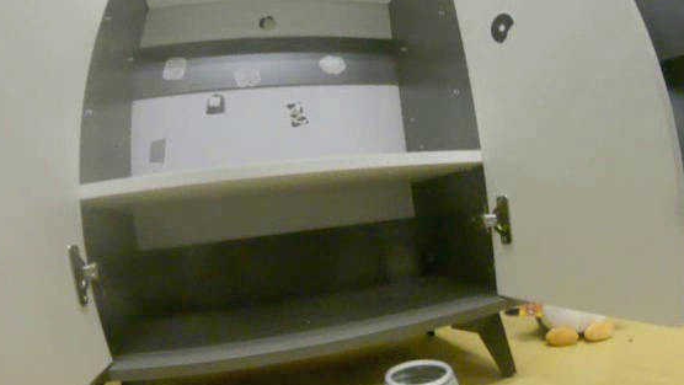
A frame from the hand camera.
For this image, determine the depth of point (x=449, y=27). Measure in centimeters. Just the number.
50.2
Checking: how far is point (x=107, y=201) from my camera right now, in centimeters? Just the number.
36.7
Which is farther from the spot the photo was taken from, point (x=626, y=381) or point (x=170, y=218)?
point (x=170, y=218)
